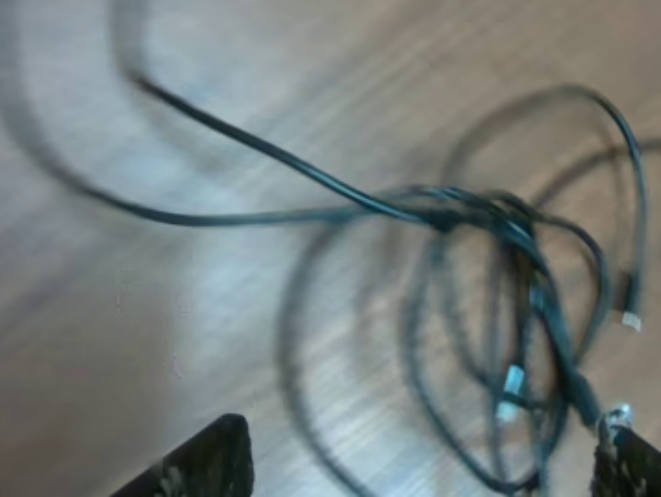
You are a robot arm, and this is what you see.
The point at [565, 43] has a depth from the camera of 32.3 cm.
From the viewpoint of this photo, the point at [123, 240] is 26.3 cm away.
The point at [208, 160] and the point at [393, 390] sit about 13.6 cm from each other.
From the lens, the point at [208, 160] is about 27.2 cm away.
The distance between the lens and the point at [513, 390] is 30.7 cm.
The estimated depth of the point at [478, 69] from the camera is 30.8 cm.
The range from the camera to the point at [393, 390] is 29.0 cm.
The vector from the point at [513, 390] to the point at [123, 240] has a length of 20.1 cm.
